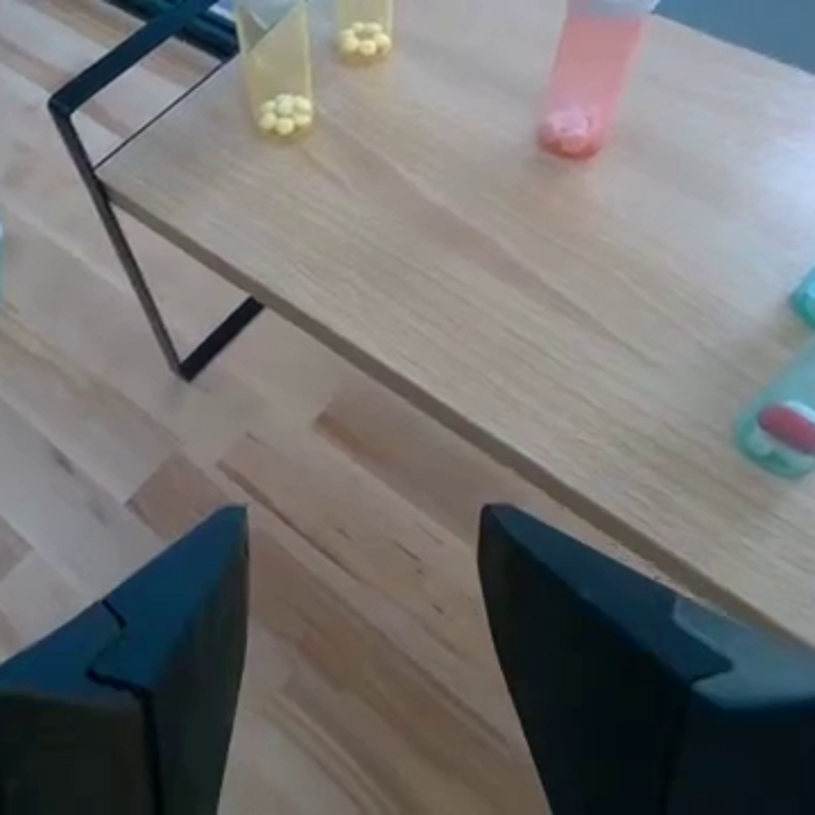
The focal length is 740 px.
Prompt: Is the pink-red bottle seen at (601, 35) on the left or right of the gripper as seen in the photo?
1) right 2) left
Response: 1) right

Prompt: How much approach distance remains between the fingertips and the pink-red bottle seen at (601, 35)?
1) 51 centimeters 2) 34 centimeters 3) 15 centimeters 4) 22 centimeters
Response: 3) 15 centimeters

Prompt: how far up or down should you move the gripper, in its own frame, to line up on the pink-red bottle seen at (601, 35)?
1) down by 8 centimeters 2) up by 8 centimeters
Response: 2) up by 8 centimeters

